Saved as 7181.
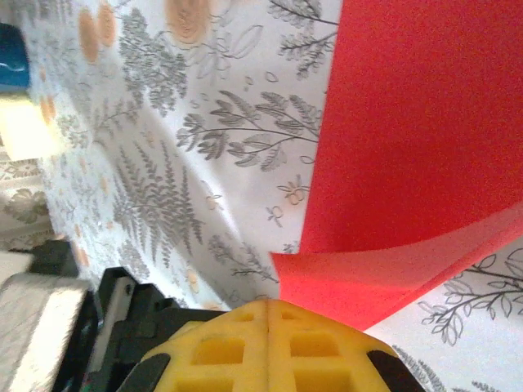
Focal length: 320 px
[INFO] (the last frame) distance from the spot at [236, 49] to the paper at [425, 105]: 9 centimeters
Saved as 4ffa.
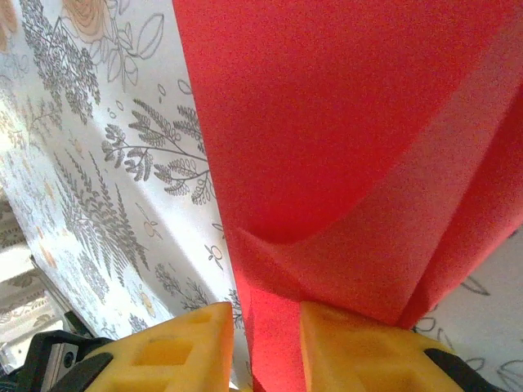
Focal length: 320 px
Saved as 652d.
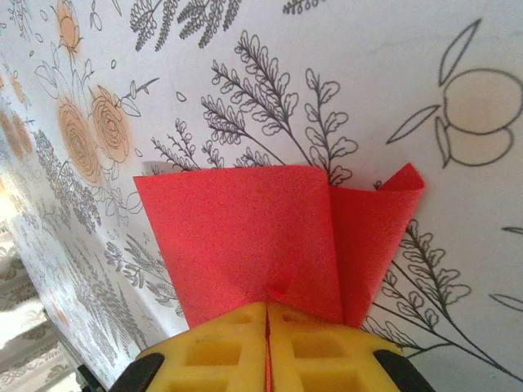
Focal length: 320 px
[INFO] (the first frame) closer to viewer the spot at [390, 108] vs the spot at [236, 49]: the spot at [390, 108]
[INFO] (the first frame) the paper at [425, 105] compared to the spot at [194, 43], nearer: the paper at [425, 105]
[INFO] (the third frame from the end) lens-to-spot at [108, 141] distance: 28 centimeters
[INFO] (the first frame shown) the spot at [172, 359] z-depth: 6 centimeters
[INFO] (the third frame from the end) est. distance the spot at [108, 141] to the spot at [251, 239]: 18 centimeters
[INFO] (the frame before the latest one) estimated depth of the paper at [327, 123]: 7 centimeters
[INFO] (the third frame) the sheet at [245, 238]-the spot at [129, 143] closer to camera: the sheet at [245, 238]
